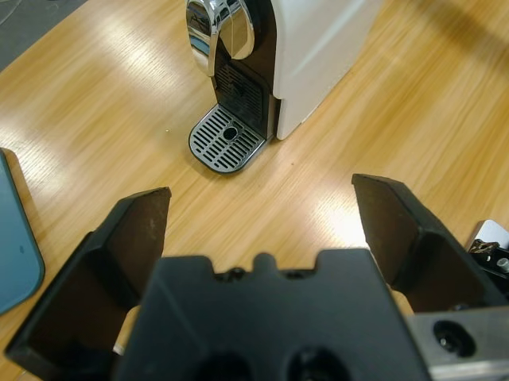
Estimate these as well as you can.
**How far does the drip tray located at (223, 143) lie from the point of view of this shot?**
30.4 centimeters

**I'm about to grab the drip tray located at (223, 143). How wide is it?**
8.2 centimeters

